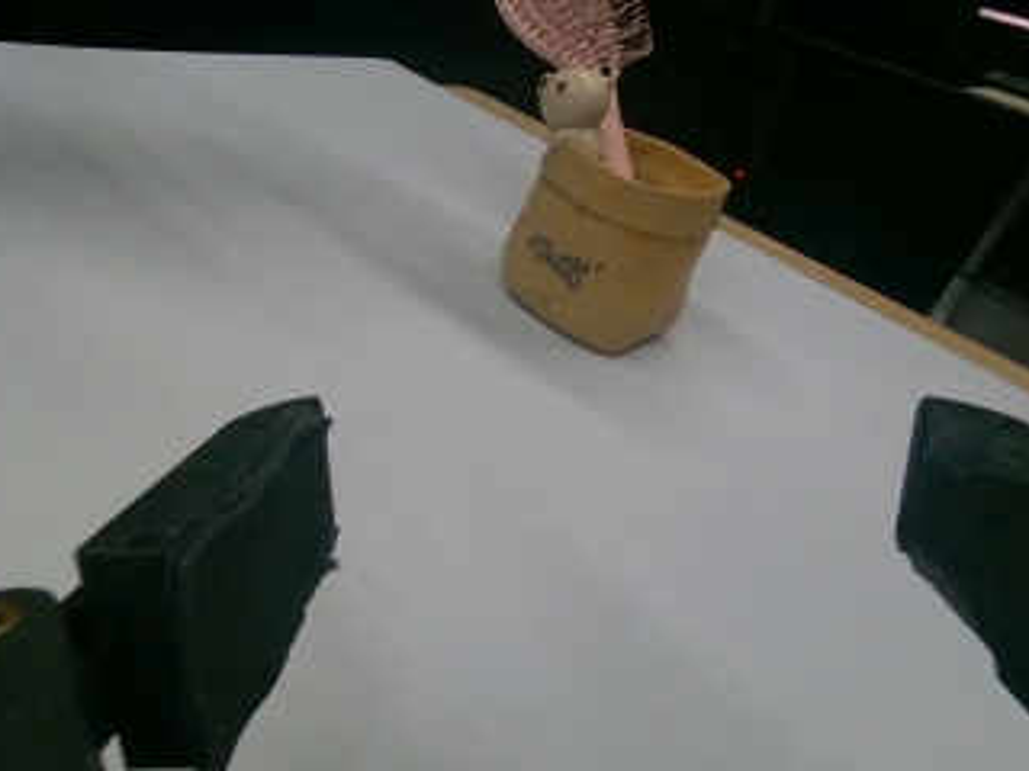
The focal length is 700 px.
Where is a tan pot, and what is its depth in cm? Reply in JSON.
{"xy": [609, 232], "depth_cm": 27.6}
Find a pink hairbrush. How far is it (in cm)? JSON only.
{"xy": [586, 33], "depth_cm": 29.7}
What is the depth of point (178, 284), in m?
0.270
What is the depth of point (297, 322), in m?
0.269
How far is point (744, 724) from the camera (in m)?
0.176
